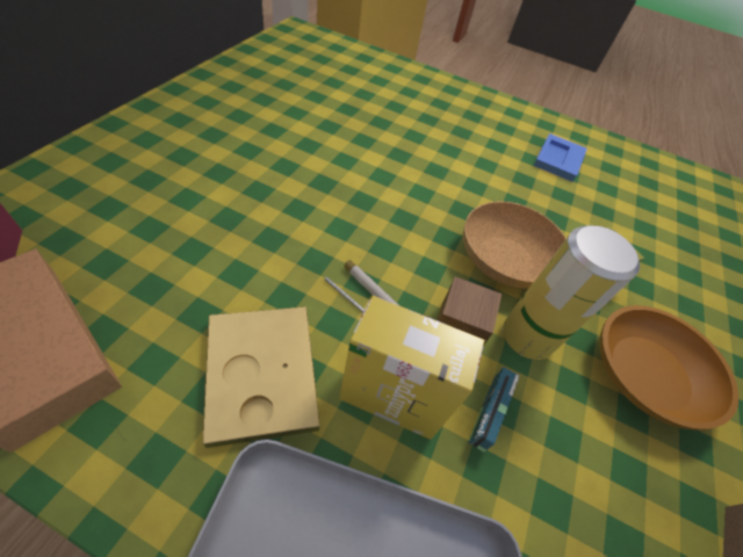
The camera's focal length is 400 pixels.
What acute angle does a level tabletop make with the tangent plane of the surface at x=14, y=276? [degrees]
around 0 degrees

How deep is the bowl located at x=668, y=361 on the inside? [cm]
around 2 cm

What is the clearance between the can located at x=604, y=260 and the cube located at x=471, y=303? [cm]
around 2 cm

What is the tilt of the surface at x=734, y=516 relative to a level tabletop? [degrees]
around 90 degrees

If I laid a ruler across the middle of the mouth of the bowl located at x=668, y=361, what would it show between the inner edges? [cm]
around 11 cm

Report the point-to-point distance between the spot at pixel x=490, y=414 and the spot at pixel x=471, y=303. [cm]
around 9 cm

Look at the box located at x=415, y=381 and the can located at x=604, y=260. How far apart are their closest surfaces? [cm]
around 9 cm

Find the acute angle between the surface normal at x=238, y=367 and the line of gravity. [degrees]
around 0 degrees

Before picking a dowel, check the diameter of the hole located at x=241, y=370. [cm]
around 3 cm

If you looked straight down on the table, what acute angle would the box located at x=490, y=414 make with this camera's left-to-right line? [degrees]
around 60 degrees

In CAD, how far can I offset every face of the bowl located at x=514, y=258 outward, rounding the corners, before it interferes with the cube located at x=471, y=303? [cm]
around 3 cm

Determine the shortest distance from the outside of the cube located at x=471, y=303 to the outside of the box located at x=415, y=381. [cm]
around 5 cm

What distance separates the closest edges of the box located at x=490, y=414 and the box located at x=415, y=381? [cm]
around 3 cm

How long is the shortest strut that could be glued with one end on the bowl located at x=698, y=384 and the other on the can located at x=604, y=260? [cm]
around 3 cm

